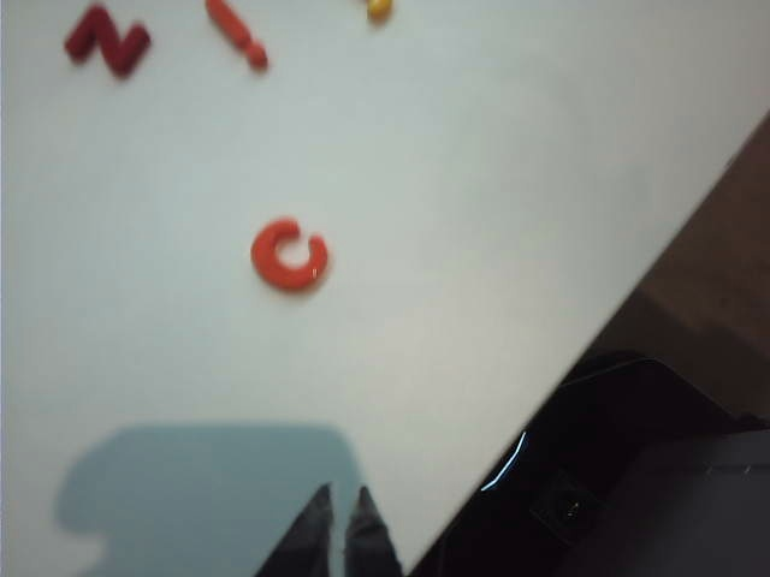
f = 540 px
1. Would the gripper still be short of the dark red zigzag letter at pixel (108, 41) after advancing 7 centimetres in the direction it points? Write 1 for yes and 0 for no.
1
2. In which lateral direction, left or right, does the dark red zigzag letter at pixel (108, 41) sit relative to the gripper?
Left
